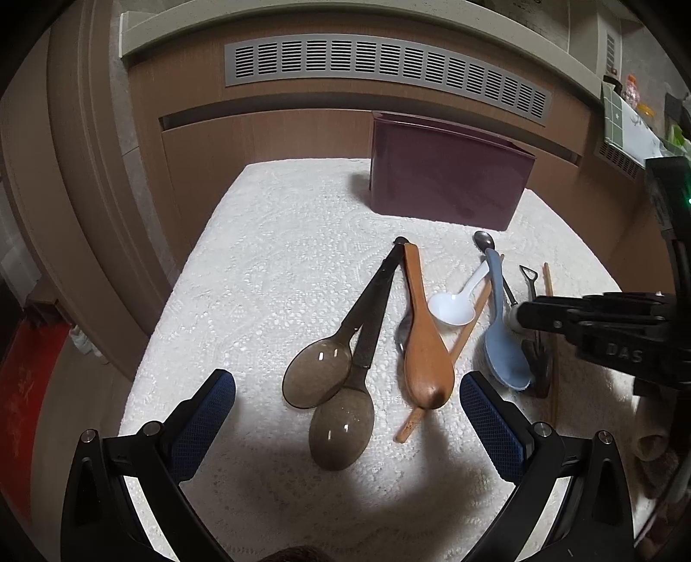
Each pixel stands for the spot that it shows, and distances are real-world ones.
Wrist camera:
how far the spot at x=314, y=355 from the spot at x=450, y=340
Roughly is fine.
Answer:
~0.09 metres
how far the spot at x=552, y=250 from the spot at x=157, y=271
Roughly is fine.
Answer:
~0.69 metres
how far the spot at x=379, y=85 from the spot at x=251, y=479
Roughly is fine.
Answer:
~0.48 metres
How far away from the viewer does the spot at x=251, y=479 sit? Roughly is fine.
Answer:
~0.10 metres
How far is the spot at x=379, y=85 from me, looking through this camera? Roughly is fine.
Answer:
~0.32 metres
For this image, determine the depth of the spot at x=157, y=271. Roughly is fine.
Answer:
~0.46 metres
